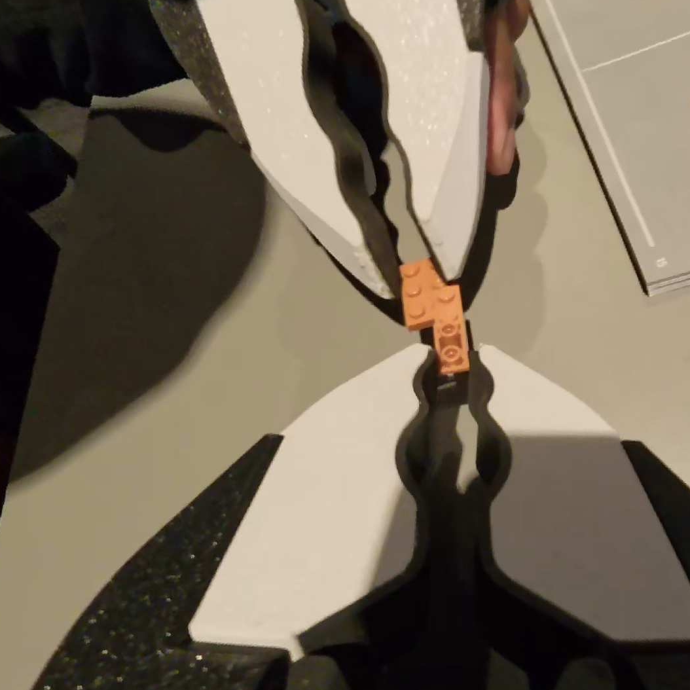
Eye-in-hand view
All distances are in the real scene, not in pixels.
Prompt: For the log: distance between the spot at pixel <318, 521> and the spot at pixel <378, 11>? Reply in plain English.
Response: roughly 122 mm

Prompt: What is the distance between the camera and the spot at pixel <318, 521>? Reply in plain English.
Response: Looks like 79 mm.

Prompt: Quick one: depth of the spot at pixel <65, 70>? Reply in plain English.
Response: The camera is 316 mm from the spot at pixel <65, 70>.

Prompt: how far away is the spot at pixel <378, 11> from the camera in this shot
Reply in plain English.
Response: I'd say 136 mm.

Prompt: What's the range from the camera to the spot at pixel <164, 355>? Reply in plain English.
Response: 224 mm from the camera.

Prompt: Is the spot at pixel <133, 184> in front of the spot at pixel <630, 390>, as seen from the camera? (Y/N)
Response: N

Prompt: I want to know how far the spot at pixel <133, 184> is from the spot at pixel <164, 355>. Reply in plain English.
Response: They're about 100 mm apart.

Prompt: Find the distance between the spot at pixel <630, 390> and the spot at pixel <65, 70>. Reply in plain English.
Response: roughly 317 mm

